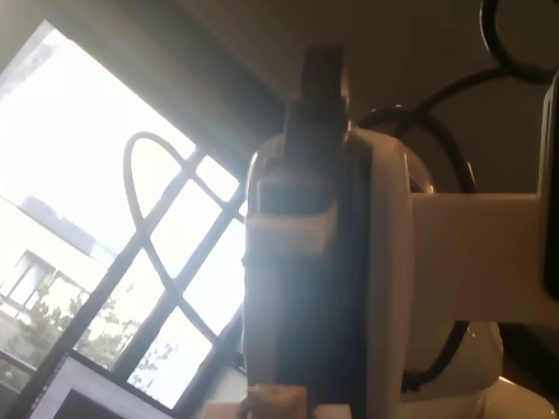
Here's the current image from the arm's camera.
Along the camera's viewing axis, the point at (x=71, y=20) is 2.80 meters out.
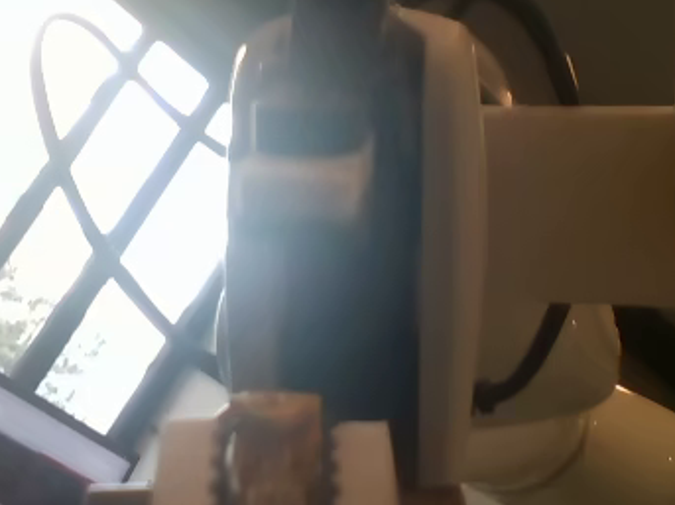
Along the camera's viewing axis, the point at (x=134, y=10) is 2.93 meters out.
